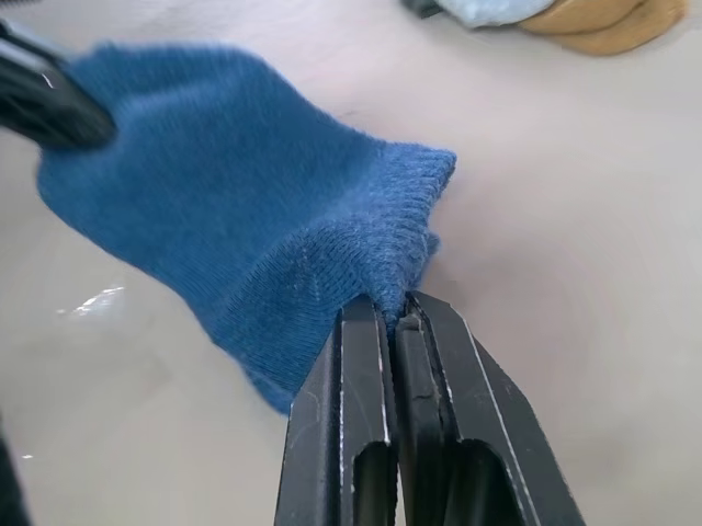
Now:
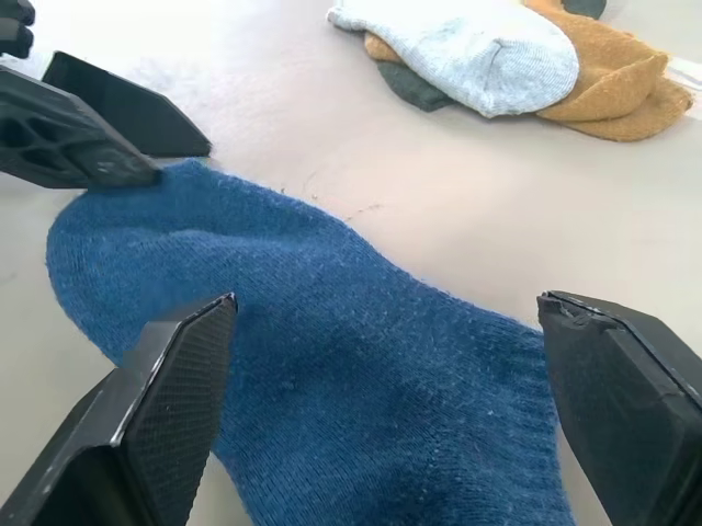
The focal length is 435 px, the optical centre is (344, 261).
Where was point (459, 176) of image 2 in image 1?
[429, 87]
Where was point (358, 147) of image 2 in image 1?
[349, 55]
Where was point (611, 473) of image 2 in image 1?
on the gripper
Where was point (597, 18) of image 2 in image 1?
out of view
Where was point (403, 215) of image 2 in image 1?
[371, 121]
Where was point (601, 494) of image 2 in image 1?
on the gripper
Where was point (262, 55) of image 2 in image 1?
out of view
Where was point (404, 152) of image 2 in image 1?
[388, 61]
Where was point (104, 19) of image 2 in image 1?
out of view
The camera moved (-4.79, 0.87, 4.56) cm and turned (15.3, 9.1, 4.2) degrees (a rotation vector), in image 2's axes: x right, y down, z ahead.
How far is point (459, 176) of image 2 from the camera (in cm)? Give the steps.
In image 1: (429, 87)
Lens distortion: small
Without the rotation = (429, 87) rotated by (-15.3, -9.1, -4.2) degrees = (348, 210)
Parallax in x = 348 - 459 = -111 px
Pixels from centre = 348 - 344 = 4 px
Depth = (focal length * move right - pixels from centre * move ahead) / parallax = (435 * (-4.79) - 4 * 4.56) / (-111) = (-2083.65 - 18.24) / (-111) = -2101.89 / (-111) = 18.9 cm
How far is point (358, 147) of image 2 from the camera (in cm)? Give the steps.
In image 1: (349, 55)
Lens distortion: small
Without the rotation = (349, 55) rotated by (-15.3, -9.1, -4.2) degrees = (272, 185)
Parallax in x = 272 - 358 = -86 px
Pixels from centre = 272 - 344 = -72 px
Depth = (focal length * move right - pixels from centre * move ahead) / parallax = (435 * (-4.79) - (-72) * 4.56) / (-86) = (-2083.65 - (-328.32)) / (-86) = -1755.33 / (-86) = 20.4 cm
